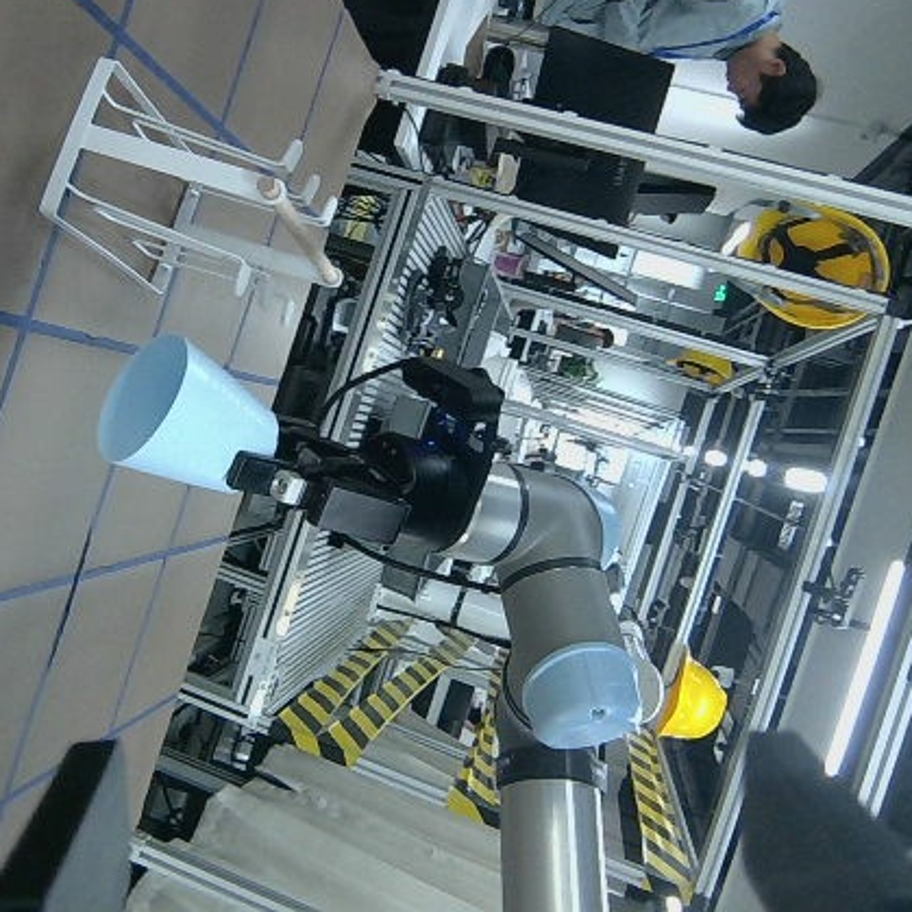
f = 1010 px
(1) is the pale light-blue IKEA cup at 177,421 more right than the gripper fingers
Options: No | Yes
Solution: No
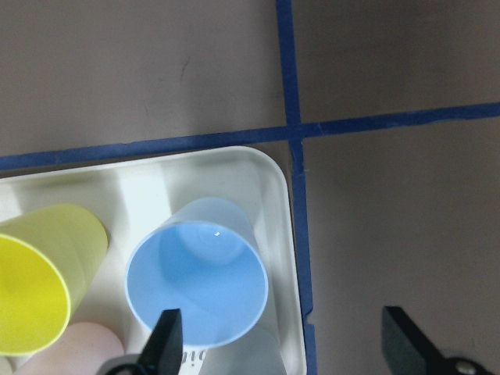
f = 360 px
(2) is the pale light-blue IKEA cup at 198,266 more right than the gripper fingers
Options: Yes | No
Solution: No
